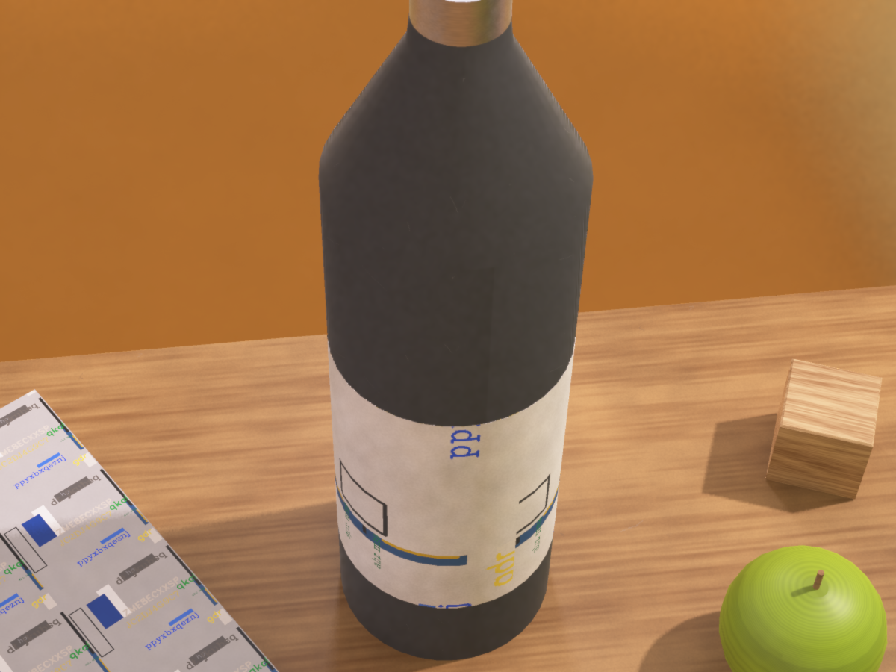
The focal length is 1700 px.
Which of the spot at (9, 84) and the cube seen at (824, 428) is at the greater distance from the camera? The spot at (9, 84)
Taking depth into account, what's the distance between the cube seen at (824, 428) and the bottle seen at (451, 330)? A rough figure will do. About 25 cm
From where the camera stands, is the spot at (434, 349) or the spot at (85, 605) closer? The spot at (434, 349)
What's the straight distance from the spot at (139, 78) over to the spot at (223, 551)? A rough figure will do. About 42 cm
